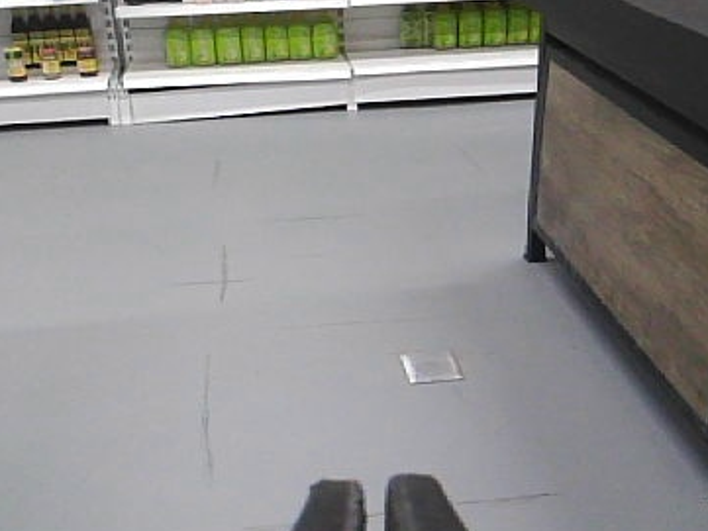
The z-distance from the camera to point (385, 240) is 2.725 metres.
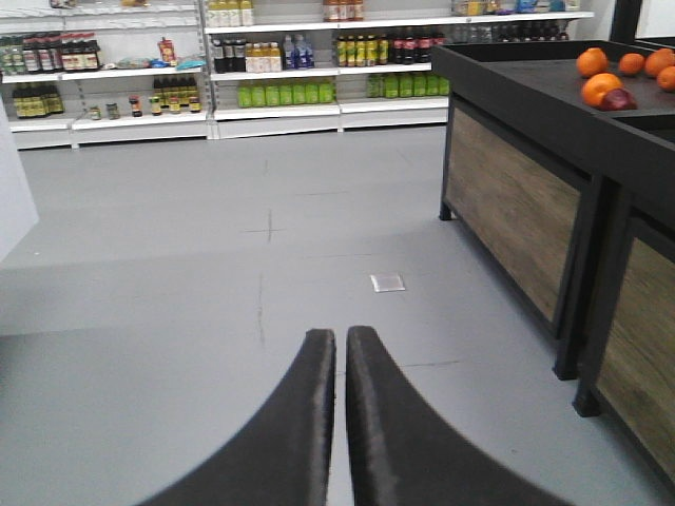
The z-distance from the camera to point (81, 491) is 1.201 metres.
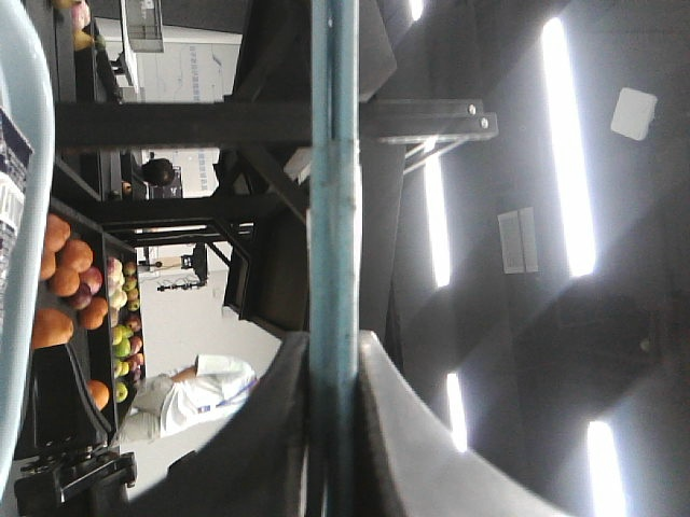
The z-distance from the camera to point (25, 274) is 0.246 metres.
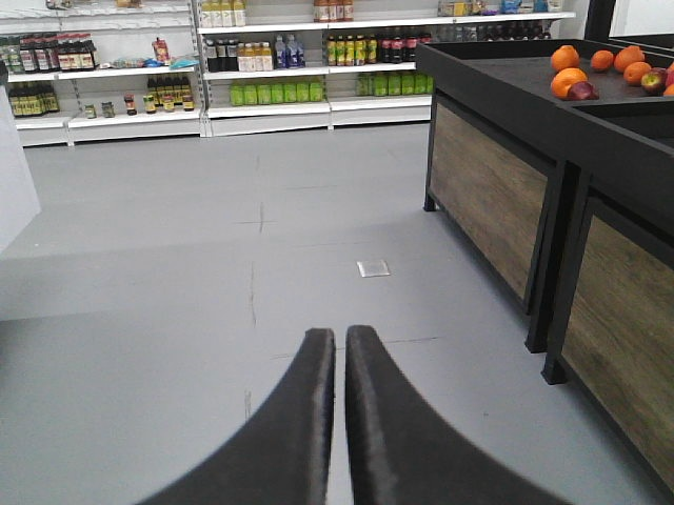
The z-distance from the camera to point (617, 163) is 0.999 metres.
